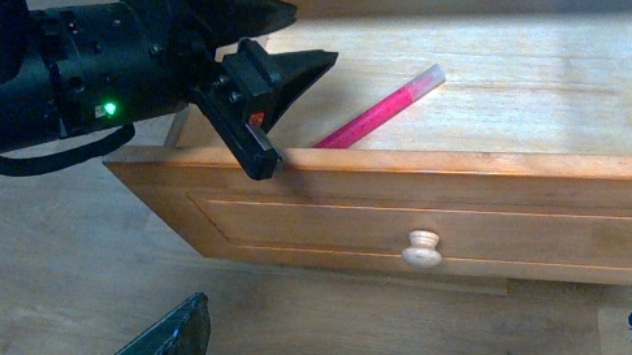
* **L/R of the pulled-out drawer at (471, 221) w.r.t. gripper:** Right
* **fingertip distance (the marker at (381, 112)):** 31.4 centimetres
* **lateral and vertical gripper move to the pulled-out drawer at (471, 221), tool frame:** Right by 5.1 centimetres; down by 9.7 centimetres
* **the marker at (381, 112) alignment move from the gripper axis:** Right by 0.2 centimetres; down by 8.1 centimetres
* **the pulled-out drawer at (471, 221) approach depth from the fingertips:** 17.4 centimetres
